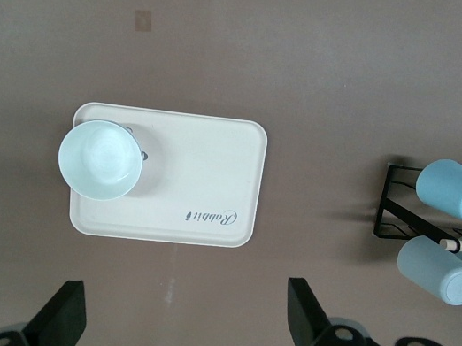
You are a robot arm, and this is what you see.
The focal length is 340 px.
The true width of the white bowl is 4.7in.
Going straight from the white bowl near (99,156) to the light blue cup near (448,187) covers 19.8in.
